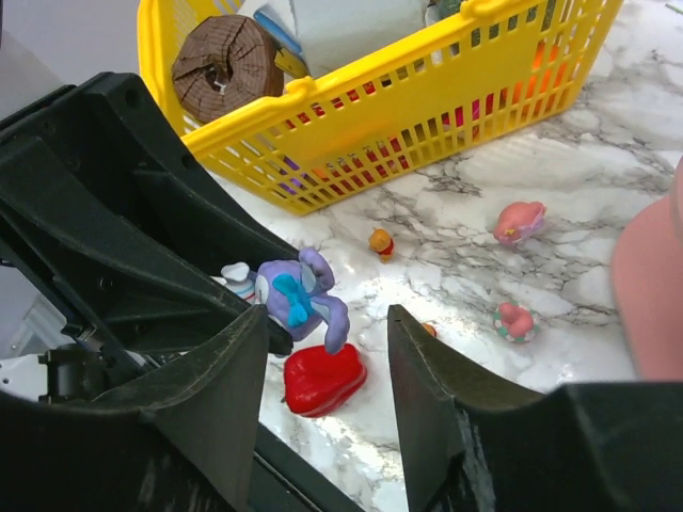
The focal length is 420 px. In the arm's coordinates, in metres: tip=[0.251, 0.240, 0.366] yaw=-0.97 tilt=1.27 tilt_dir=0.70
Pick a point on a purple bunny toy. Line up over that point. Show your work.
Purple bunny toy: at (292, 288)
Spot straight below the gripper: (344, 324)
Gap right in the picture ≈ -0.018 m
Gap up in the picture ≈ 0.013 m
Picture right, in the arm's axes = (cos(yaw), sin(yaw)) = (cos(-0.97), sin(-0.97)) = (0.565, -0.825)
Picture up, in the arm's axes = (-sin(yaw), cos(yaw)) = (0.825, 0.565)
Move = gap right × picture right + gap up × picture up = -0.018 × (0.565, -0.825) + 0.013 × (0.825, 0.565) = (0.001, 0.022) m
New position = tip + move = (0.251, 0.240) + (0.001, 0.022) = (0.252, 0.262) m
Distance to move = √(0.001² + 0.022²) = 0.022 m
Lined up already (within 0.02 m)? 0.022 ≥ 0.02, so no
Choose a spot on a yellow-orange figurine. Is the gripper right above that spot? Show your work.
Yellow-orange figurine: at (380, 239)
Spot straight below the gripper: (344, 324)
Gap right in the picture ≈ -0.052 m (measured in the arm's xy plane; from this camera angle, the point appears right of the landing spot)
Gap up in the picture ≈ 0.163 m
Picture right, in the arm's axes = (cos(yaw), sin(yaw)) = (cos(-0.97), sin(-0.97)) = (0.565, -0.825)
Picture up, in the arm's axes = (-sin(yaw), cos(yaw)) = (0.825, 0.565)
Move = gap right × picture right + gap up × picture up = -0.052 × (0.565, -0.825) + 0.163 × (0.825, 0.565) = (0.105, 0.135) m
New position = tip + move = (0.251, 0.240) + (0.105, 0.135) = (0.356, 0.375) m
Distance to move = √(0.105² + 0.135²) = 0.171 m
Lined up (within 0.02 m)? 0.171 ≥ 0.02, so no
